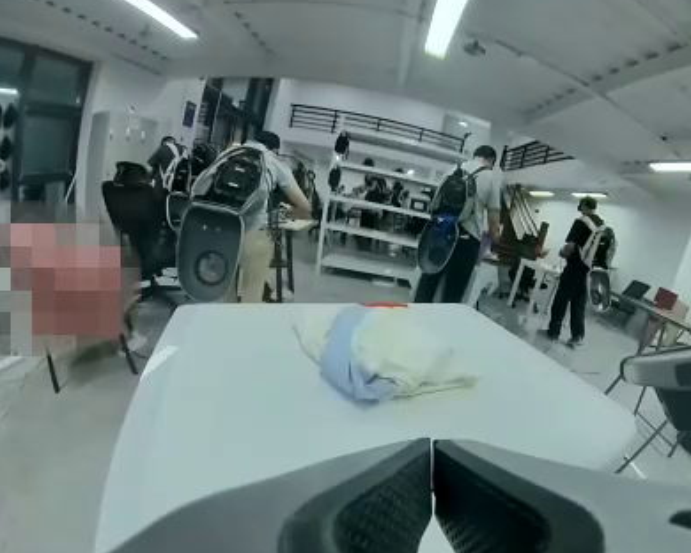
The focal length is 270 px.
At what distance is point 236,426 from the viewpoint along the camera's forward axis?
0.290 metres

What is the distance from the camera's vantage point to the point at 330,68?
3.349 m

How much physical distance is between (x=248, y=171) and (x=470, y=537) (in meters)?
1.592

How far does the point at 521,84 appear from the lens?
238.4 centimetres

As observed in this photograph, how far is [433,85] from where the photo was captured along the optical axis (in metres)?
3.185

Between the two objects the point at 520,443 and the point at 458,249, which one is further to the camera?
the point at 458,249

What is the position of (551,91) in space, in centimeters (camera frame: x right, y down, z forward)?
(220.4, -231.2, 222.3)

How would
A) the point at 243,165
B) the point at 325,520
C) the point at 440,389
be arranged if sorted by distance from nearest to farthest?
the point at 325,520 < the point at 440,389 < the point at 243,165

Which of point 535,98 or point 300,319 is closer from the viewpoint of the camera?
point 300,319

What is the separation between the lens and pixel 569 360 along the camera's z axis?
77.88 inches

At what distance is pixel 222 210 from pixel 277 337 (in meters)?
1.047

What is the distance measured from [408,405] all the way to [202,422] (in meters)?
0.266

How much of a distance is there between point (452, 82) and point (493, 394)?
12.904 feet

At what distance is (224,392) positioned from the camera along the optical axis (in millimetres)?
342

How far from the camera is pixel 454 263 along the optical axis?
78.80 inches

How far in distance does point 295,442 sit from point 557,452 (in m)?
0.339

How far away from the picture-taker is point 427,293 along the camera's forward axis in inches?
87.12

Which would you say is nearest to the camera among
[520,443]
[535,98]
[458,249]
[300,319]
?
[520,443]

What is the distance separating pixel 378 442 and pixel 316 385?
4.95 inches

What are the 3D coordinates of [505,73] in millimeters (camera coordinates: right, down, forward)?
(1625, -2414, 2332)

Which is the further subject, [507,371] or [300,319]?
[300,319]

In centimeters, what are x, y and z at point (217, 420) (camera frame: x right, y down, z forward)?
(-16.1, 16.4, 29.4)

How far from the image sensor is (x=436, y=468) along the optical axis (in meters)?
0.082
